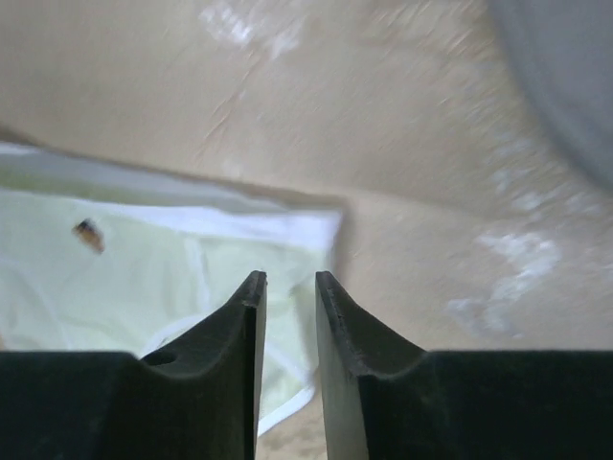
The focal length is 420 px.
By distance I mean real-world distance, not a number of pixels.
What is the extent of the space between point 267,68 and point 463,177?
9.5cm

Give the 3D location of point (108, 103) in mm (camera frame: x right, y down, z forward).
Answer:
(-101, -64, 209)

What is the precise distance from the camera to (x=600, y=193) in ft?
0.532

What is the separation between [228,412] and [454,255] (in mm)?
142

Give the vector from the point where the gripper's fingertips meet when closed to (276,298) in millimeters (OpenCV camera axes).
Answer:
(-11, 19, 76)

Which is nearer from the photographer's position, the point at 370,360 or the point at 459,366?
the point at 459,366

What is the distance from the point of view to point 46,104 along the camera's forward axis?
22.0 centimetres

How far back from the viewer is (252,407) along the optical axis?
11.3cm

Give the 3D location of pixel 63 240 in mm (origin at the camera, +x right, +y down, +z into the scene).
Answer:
(-154, 6, 258)

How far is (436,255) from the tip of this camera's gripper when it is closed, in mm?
78

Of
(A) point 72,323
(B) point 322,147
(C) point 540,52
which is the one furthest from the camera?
(A) point 72,323

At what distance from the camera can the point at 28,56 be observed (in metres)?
0.211

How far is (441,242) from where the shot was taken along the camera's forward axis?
18.8cm

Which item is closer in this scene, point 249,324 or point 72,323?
point 249,324

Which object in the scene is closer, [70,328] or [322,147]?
[322,147]

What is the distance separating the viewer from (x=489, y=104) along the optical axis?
6.34 inches

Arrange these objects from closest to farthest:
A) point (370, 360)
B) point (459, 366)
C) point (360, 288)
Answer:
point (459, 366), point (370, 360), point (360, 288)

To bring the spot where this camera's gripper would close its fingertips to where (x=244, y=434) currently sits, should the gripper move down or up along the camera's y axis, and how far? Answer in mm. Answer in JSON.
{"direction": "down", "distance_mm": 29}

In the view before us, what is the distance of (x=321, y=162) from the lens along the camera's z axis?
0.622 feet

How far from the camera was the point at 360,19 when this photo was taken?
162 millimetres

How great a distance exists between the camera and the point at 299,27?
169 mm

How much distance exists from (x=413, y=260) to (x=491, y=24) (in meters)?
0.100

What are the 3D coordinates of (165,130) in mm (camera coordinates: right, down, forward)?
(-71, -49, 206)

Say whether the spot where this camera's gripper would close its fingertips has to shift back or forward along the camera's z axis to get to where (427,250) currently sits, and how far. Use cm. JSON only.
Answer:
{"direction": "forward", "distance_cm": 4.2}

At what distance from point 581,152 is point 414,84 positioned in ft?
0.219

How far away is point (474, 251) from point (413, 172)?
0.045 m

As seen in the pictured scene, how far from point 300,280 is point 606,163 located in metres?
0.139
